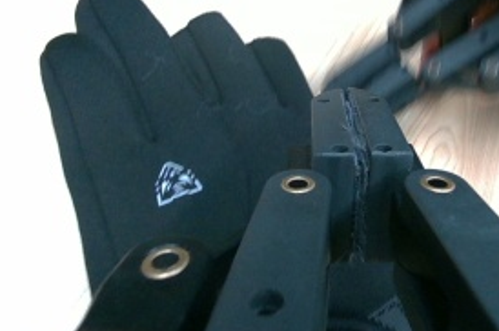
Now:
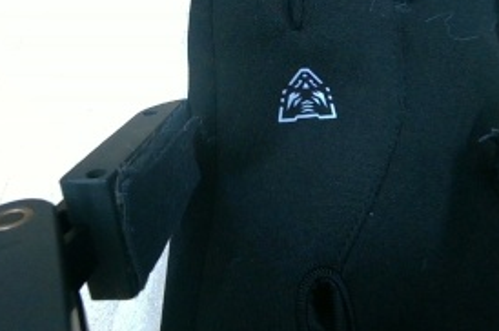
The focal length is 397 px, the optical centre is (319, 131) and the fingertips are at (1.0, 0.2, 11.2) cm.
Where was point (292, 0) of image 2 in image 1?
[142, 125]
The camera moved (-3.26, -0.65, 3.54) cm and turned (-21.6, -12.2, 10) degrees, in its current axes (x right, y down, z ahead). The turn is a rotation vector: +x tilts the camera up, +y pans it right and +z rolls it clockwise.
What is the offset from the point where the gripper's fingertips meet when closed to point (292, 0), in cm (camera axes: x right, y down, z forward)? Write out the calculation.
Same point in image 1: (142, 125)
Lens distortion: small
With the camera's turn undone = (142, 125) rotated by (21.6, 12.2, -10) degrees = (217, -2)
Parallax in x = 217 - 292 = -75 px
Pixels from centre = 217 - 319 = -102 px
Depth = (focal length * move right - pixels from centre * move ahead) / parallax = (397 * (-3.26) - (-102) * 3.54) / (-75) = (-1294.22 - (-361.08)) / (-75) = -933.14 / (-75) = 12.4 cm
Right of the camera = (x - centre x) * depth / focal length = (292 - 319) * 12.4 / 397 = -0.8 cm
Down from the camera = (y - centre y) * depth / focal length = (0 - 131) * 12.4 / 397 = -4.1 cm
From the fingertips = (right, down, depth) - fingertips = (-0.8, -4.1, 12.4) - (1.0, 0.2, 11.2) = (-1.8, -4.3, 1.2) cm
If I closed now, would that point be between the fingertips? no
